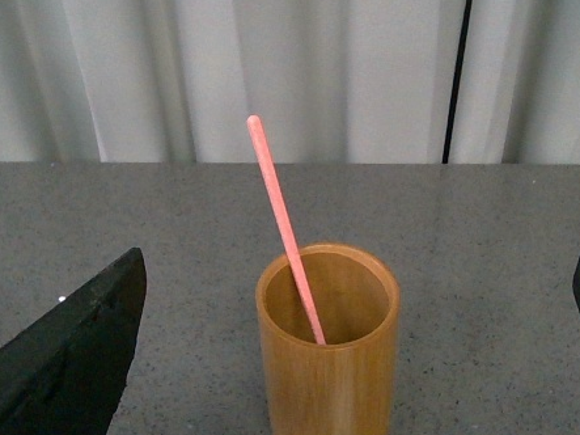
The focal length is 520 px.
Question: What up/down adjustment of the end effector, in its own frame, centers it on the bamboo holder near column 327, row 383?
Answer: 17.6 cm down.

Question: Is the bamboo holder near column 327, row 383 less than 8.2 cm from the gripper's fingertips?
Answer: No.

